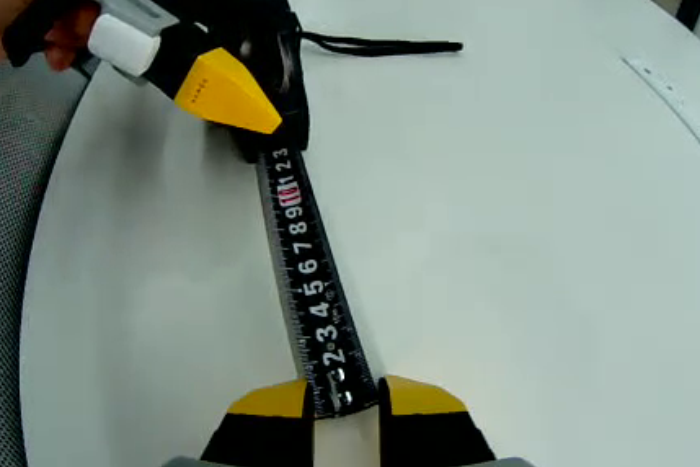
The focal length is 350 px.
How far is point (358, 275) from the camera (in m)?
0.151
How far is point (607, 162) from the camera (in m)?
0.183
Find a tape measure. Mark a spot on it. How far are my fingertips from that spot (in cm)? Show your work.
Where the fingertips would meet: pixel (360, 375), depth ≈ 12.5 cm
Tape measure: pixel (323, 337), depth ≈ 12.1 cm
Forward = object depth - fingertip depth = 12.1 - 12.5 = -0.4 cm
Right of the fingertips ≈ -1.4 cm
Down from the fingertips ≈ -1.8 cm
Straight-line distance = sqrt(forward^2 + right^2 + down^2) = sqrt((-0.4)^2 + (-1.4)^2 + (-1.8)^2) = 2.3 cm
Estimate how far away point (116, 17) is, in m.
0.101
